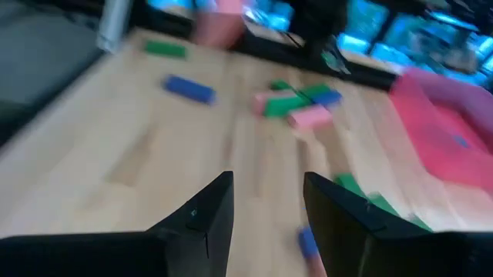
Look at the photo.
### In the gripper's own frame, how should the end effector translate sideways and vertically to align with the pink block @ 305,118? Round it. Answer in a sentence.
In the gripper's frame, pointing the fingers straight at the pink block @ 305,118 calls for a shift of 7 cm to the right and 5 cm down.

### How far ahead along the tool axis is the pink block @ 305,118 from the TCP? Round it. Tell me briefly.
28 cm more.

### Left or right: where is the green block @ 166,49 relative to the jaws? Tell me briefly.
Left, that's it.

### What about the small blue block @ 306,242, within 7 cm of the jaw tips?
no

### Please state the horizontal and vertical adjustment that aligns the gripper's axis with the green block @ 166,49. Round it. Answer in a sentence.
The alignment correction needed for the green block @ 166,49 in the gripper's frame is 16 cm to the left and 5 cm up.

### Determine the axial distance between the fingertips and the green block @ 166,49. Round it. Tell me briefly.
Roughly 37 cm ahead of the tips.

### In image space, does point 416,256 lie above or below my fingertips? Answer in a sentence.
Point 416,256 appears below the fingertips in the shot.

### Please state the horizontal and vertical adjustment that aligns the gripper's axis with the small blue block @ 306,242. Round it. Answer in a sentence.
Move 4 cm to the right and 12 cm down.

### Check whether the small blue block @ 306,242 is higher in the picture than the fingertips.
No.

